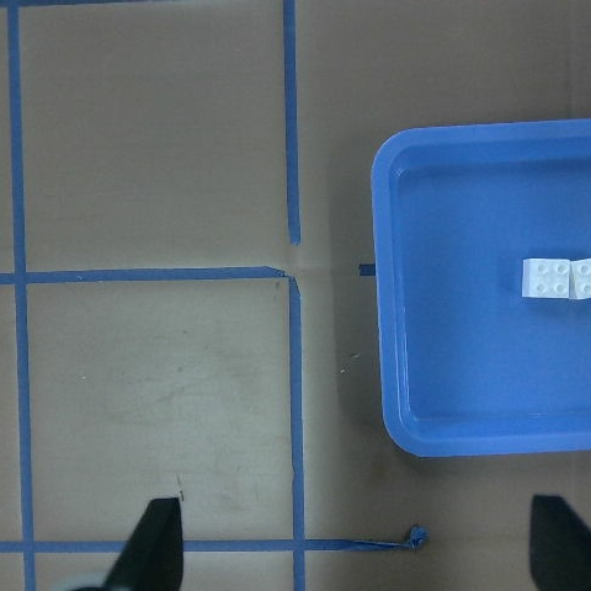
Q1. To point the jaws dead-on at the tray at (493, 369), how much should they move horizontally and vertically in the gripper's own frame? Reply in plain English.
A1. The in-plane displacement from the gripper axis to the tray at (493, 369) amounts to 141 millimeters to the right and 40 millimeters down.

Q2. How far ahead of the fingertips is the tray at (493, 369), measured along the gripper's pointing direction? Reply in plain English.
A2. The forward distance from the fingertips along the gripper's axis to the tray at (493, 369) is 327 millimeters.

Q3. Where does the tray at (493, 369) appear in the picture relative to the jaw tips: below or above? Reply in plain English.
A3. The tray at (493, 369) appears above the jaw tips in the picture.

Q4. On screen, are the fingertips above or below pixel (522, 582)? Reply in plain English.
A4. In the picture, the fingertips are above pixel (522, 582).

